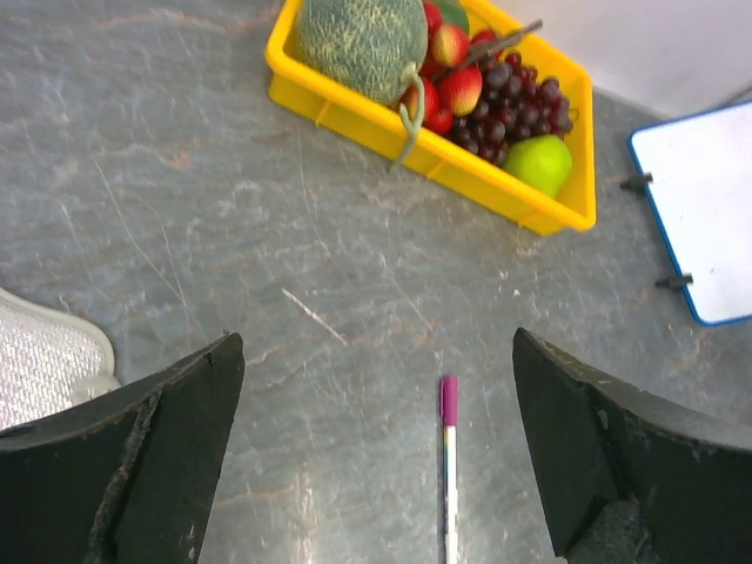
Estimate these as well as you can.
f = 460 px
Prompt: How far to the side of the end effector does the pink cap near (450, 384) lie?
Response: 6.3cm right

Prompt: how much further does the gripper need to advance to be level with the pink cap near (450, 384)
Response: 11.4cm

